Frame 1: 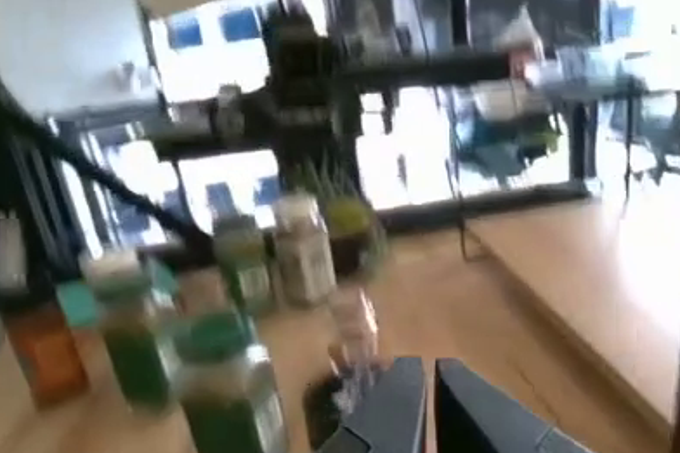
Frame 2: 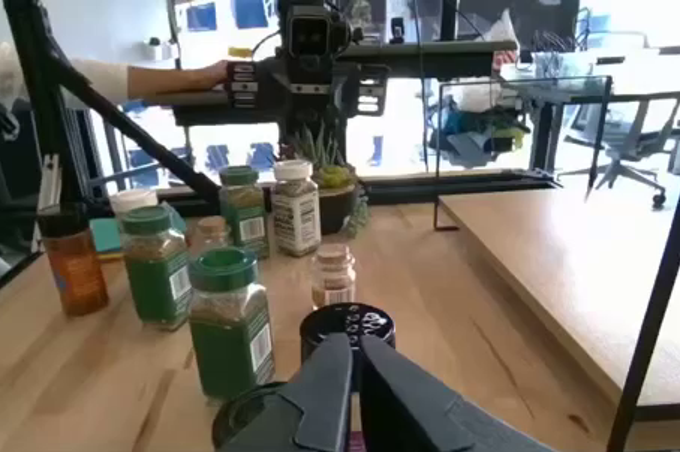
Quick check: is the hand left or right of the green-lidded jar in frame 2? right
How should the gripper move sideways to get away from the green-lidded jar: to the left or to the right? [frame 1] right
